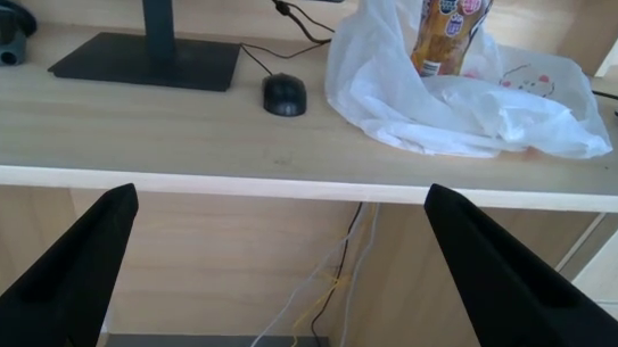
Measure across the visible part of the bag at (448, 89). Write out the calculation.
True size ≈ 30.8 cm
Edges: (331, 42), (604, 153)
Apparent size = √((604 − 331)² + (153 − 42)²) = 295 px
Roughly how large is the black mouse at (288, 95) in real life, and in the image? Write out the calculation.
True size ≈ 4.7 cm
Edges: (263, 95), (305, 95)
Apparent size = 305 − 263 = 42 px
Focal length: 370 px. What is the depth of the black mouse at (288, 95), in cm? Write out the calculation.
Distance from the camera = focal length × true size ÷ apparent size = 370 × 4.7 ÷ 42 = 41.4 cm
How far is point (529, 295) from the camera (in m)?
0.080
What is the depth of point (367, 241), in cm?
89.2
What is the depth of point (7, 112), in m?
0.376
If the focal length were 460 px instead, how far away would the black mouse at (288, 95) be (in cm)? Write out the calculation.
Distance from the camera = focal length × true size ÷ apparent size = 460 × 4.7 ÷ 42 = 51.5 cm
